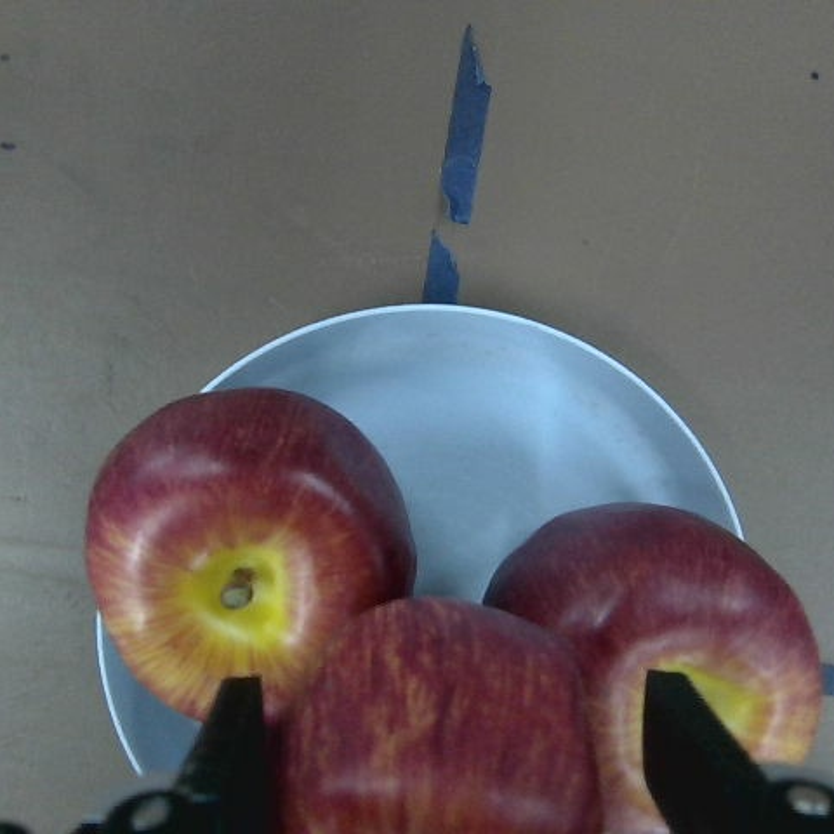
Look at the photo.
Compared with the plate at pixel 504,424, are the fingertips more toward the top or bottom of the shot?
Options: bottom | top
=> bottom
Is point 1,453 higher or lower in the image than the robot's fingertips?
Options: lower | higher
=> higher
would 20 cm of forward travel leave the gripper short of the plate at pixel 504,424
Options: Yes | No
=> No
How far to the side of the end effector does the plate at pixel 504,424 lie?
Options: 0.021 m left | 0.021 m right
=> 0.021 m right
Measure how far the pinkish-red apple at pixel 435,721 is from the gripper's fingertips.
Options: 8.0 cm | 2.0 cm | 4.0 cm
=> 4.0 cm
